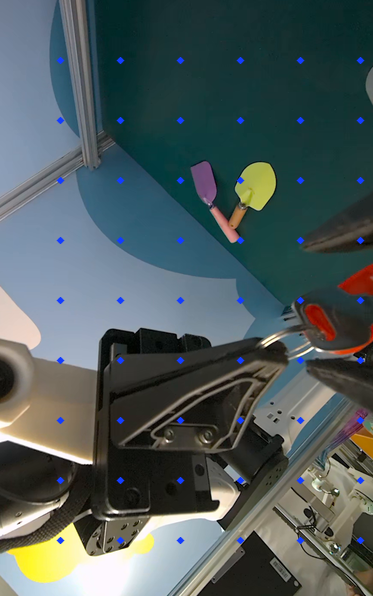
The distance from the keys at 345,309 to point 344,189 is 456 millimeters.
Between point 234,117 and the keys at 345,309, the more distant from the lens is point 234,117.
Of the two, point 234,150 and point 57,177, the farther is point 57,177.
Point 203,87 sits 534 millimeters from the camera.
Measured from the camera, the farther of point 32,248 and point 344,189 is point 32,248.
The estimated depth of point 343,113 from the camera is 420 millimeters.
